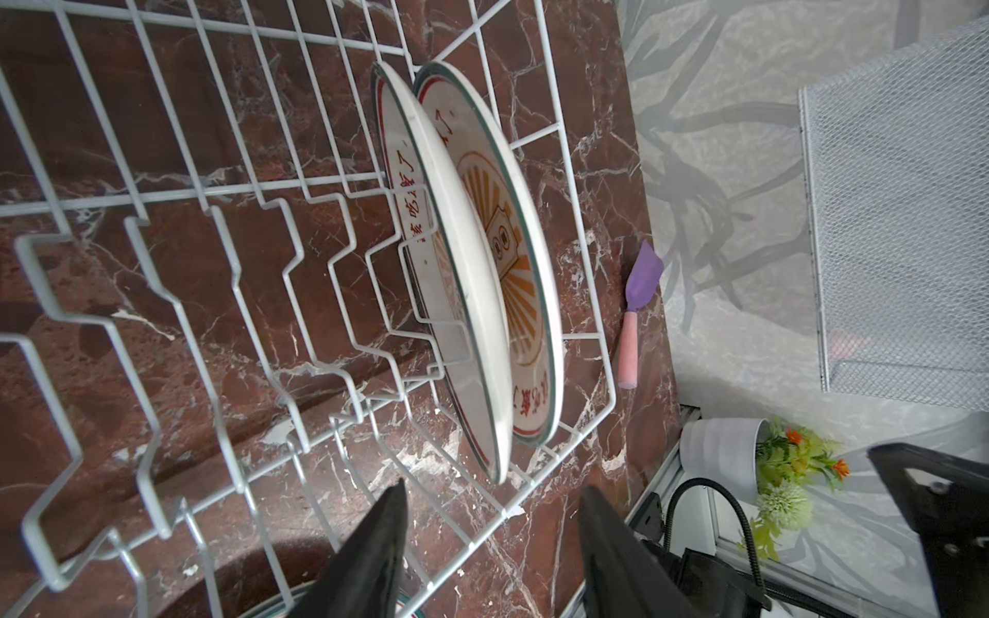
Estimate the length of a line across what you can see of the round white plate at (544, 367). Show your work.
Real span: about 14.8 cm
Edges: (451, 66), (556, 426)
Span in the image = sqrt((556 - 451)^2 + (426 - 66)^2) = 375 px
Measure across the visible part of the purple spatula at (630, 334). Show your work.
Real span: about 20.2 cm
Edges: (619, 386), (651, 246)
Span in the image = sqrt((651 - 619)^2 + (386 - 246)^2) = 144 px
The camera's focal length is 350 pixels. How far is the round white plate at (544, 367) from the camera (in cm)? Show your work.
Depth = focal length * real span / span in the image = 350 * 14.8 / 375 = 13.8 cm
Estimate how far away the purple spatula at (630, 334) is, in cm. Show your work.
Depth = focal length * real span / span in the image = 350 * 20.2 / 144 = 49.1 cm
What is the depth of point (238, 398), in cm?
21.2
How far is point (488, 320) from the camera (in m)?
0.11
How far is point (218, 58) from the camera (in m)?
0.21
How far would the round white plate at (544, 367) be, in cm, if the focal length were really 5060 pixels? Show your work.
Depth = focal length * real span / span in the image = 5060 * 14.8 / 375 = 199.7 cm
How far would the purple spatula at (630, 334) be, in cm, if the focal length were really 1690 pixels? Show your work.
Depth = focal length * real span / span in the image = 1690 * 20.2 / 144 = 237.1 cm
